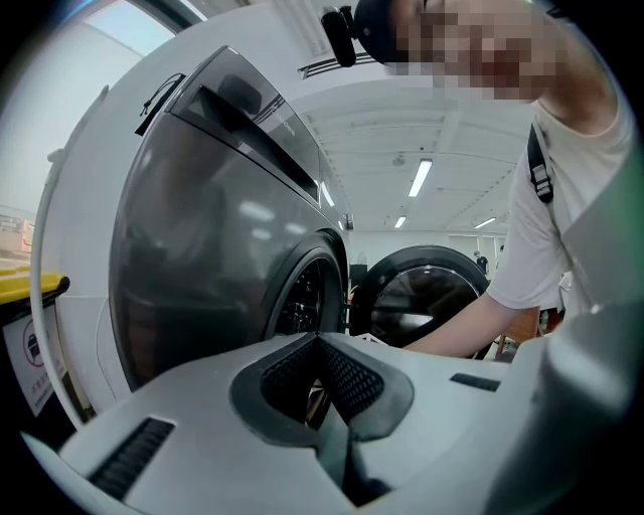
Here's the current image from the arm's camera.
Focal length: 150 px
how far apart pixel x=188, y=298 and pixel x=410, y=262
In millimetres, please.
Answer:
approximately 496mm
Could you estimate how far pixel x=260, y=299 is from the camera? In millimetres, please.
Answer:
approximately 128mm
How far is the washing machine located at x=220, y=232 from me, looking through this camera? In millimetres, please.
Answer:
approximately 93mm
